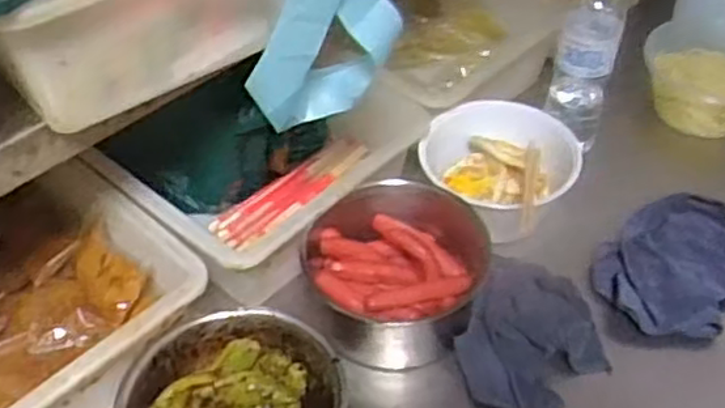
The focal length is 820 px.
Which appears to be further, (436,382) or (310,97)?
(436,382)

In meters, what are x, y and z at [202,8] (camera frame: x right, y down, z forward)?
(-0.108, -0.132, 0.557)

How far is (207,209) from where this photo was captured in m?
0.851

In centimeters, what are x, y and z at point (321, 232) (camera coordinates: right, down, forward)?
(-3.9, 2.7, 78.8)

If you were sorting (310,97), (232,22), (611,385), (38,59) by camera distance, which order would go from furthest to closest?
(611,385)
(310,97)
(232,22)
(38,59)

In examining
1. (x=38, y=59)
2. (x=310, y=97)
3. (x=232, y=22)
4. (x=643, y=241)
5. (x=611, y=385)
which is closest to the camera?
(x=38, y=59)

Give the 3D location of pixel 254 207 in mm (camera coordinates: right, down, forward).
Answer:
(-112, 3, 855)

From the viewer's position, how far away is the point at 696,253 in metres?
0.827

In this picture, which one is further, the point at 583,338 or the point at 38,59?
the point at 583,338

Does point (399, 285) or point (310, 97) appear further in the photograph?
point (399, 285)

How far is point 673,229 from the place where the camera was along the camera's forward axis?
0.834m

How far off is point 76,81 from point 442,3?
71.4cm

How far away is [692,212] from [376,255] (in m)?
0.336

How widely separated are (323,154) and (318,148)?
1.6cm

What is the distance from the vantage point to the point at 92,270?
76.0 centimetres

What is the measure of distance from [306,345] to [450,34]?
52.1 centimetres

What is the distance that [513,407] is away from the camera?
728 millimetres

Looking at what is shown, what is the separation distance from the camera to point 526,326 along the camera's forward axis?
0.755m

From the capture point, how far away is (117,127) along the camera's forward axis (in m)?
0.600

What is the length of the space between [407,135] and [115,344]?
0.360 metres

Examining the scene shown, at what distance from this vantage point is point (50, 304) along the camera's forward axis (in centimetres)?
76.7

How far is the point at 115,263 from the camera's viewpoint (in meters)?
0.748

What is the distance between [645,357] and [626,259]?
104mm
